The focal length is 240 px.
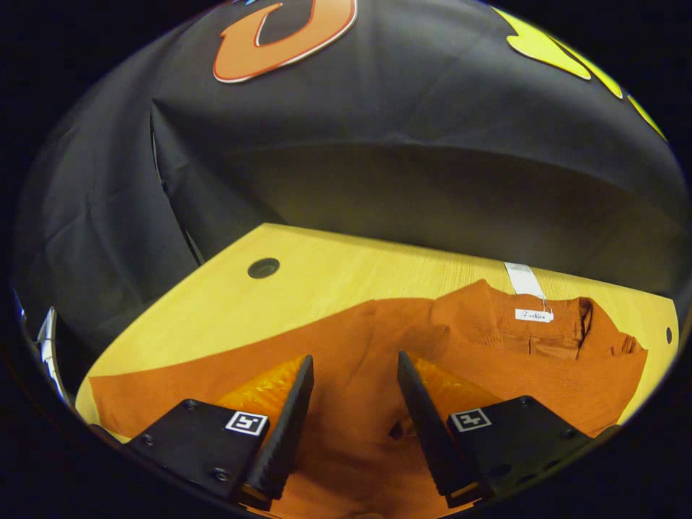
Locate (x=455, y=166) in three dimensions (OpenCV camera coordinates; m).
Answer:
(0.127, -0.124, 0.228)

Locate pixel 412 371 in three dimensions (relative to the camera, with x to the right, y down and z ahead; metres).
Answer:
(0.038, 0.073, 0.114)

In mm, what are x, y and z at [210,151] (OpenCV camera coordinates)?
(-267, -243, 350)

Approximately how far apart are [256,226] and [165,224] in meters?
0.25

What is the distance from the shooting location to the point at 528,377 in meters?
0.13

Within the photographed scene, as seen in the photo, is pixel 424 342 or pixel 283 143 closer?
pixel 424 342

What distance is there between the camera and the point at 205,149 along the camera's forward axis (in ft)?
1.15

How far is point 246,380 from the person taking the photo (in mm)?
173

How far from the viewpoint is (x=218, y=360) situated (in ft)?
0.63

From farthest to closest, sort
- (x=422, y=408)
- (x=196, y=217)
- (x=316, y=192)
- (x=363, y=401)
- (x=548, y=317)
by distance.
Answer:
1. (x=196, y=217)
2. (x=316, y=192)
3. (x=548, y=317)
4. (x=363, y=401)
5. (x=422, y=408)

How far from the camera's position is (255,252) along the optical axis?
0.39 metres

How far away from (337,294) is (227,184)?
14.11 inches

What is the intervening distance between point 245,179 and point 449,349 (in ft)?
1.45

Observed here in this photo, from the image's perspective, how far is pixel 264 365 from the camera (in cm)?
19.1

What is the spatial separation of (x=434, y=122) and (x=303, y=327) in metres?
0.29

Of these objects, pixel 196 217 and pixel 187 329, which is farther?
pixel 196 217

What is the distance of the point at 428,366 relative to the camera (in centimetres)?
11.9

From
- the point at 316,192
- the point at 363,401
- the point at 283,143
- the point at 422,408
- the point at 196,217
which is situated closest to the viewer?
the point at 422,408

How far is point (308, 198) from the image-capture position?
1.224 feet

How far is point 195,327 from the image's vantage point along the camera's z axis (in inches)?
9.17

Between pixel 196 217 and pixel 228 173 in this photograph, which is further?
pixel 196 217

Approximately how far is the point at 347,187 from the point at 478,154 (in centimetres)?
18.9

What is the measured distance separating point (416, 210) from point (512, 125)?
0.19 meters
